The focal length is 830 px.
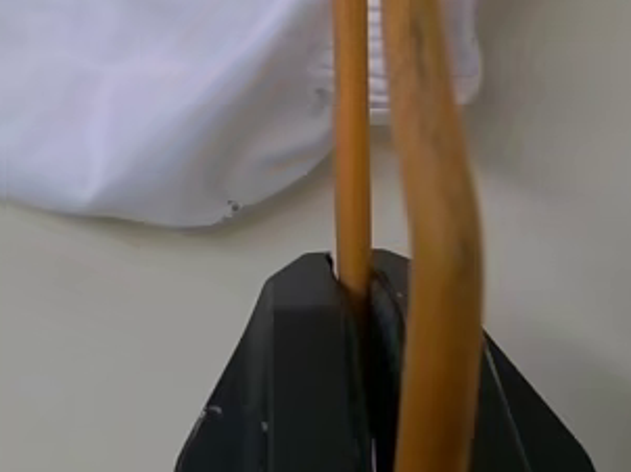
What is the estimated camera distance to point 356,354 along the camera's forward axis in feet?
0.24

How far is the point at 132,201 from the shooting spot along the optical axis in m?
0.18

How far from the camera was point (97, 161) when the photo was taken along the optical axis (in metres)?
0.19

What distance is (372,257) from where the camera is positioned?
0.280 feet

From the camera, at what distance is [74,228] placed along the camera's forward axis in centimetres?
19.2

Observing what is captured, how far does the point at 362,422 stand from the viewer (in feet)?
0.22

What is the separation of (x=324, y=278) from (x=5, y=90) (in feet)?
0.50

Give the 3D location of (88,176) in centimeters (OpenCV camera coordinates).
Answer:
(-5.2, -1.4, 18.6)

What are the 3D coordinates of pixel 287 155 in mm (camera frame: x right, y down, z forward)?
(-6, -17, 170)

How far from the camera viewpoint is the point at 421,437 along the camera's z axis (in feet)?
0.21

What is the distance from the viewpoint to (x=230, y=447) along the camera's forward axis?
6.6cm

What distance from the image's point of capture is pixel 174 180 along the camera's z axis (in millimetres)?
179

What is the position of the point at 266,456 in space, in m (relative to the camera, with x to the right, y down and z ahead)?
(-0.004, 0.017, 0.063)

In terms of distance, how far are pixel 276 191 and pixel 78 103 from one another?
0.06 meters
